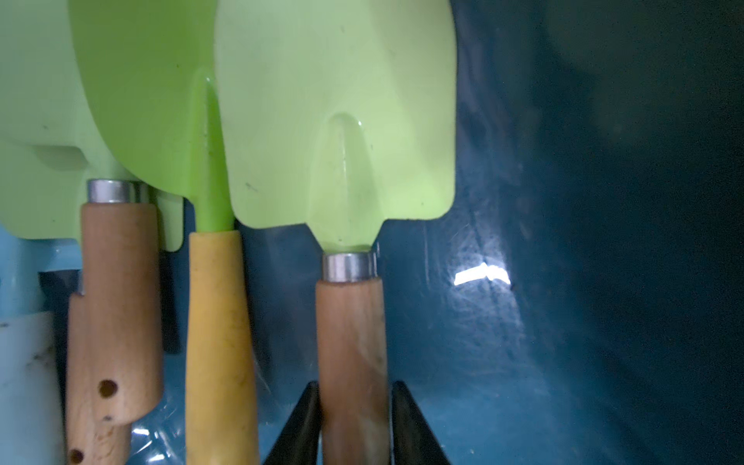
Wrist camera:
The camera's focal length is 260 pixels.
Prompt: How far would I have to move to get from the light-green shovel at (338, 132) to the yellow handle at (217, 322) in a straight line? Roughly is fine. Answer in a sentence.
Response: They're about 3 inches apart.

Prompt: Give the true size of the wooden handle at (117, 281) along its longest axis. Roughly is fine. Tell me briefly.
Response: Approximately 3 inches.

